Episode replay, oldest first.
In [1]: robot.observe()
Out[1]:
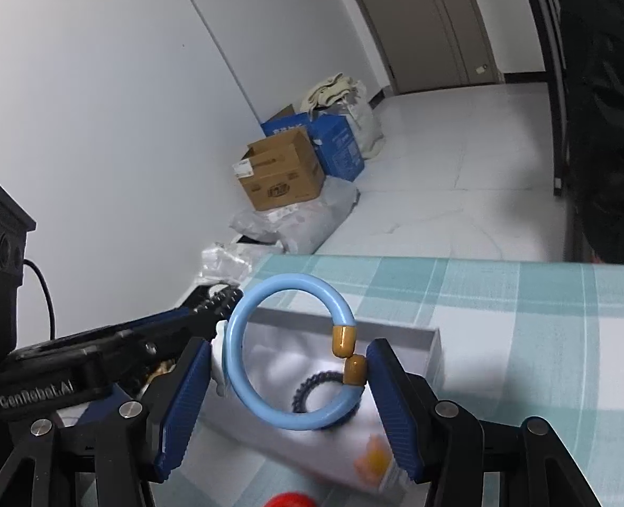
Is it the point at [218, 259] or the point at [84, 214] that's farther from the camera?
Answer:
The point at [218, 259].
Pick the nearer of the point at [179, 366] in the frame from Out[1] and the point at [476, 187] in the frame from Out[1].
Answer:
The point at [179, 366] in the frame from Out[1].
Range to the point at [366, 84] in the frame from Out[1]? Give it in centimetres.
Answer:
205 centimetres.
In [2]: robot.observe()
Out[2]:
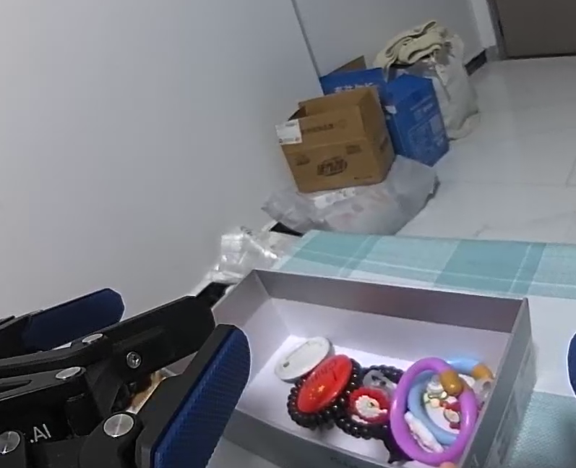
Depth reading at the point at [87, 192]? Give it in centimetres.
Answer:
93 centimetres.
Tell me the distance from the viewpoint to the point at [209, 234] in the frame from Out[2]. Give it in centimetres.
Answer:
117 centimetres.
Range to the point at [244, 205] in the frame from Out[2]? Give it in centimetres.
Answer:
123 centimetres.
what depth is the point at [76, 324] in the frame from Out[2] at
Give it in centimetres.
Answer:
20 centimetres.
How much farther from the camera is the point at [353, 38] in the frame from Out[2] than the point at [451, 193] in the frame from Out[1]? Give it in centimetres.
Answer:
40 centimetres.
